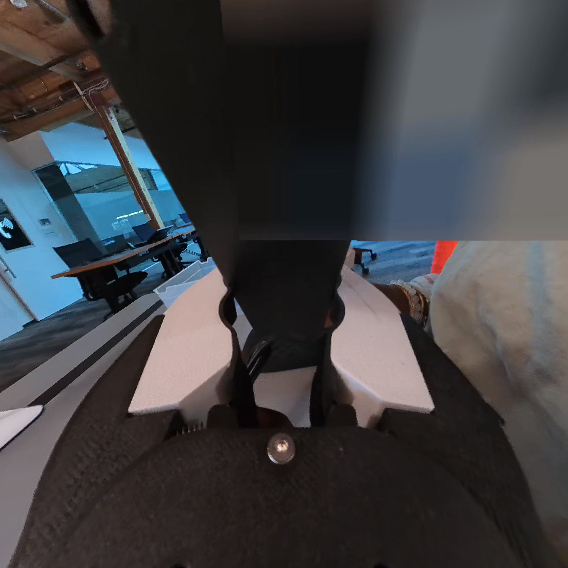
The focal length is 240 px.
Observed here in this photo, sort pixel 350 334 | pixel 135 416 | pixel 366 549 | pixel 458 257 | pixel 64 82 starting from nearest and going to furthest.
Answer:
pixel 366 549 < pixel 135 416 < pixel 350 334 < pixel 458 257 < pixel 64 82

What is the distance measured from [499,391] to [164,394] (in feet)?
0.714

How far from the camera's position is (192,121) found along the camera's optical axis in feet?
0.164

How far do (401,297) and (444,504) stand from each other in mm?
275

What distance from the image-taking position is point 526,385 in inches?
5.63

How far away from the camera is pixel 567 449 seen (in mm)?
120

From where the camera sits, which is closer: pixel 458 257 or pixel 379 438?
pixel 379 438

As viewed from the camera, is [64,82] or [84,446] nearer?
[84,446]

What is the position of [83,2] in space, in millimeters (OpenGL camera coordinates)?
(-30, 43, -36)

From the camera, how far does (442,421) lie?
2.26 inches

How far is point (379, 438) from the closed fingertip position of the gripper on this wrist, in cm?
10.4

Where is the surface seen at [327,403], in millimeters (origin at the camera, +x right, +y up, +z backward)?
(15, -40, -80)

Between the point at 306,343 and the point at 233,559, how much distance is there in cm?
29.8

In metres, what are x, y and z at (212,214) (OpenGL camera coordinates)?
(-0.021, 0.021, -0.070)

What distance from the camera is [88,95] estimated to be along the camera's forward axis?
372.8 centimetres

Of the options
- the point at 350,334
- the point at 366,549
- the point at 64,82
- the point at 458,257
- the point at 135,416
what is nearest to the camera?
the point at 366,549

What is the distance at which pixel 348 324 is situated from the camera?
0.085m

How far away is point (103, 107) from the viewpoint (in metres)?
3.848

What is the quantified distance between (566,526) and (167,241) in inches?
131.98

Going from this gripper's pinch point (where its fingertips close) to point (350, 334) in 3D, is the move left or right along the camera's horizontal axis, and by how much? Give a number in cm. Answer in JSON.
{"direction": "right", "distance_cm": 2.3}

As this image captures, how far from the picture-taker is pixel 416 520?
40 millimetres

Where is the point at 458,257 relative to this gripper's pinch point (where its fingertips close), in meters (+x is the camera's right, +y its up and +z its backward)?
(0.173, 0.017, -0.091)

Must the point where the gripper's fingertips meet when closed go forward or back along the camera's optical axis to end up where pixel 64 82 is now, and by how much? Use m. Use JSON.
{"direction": "forward", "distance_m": 3.575}

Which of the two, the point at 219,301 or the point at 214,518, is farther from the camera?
the point at 219,301

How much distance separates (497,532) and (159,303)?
33.12 inches

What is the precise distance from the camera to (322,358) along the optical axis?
310 millimetres

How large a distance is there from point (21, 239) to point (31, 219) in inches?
17.70
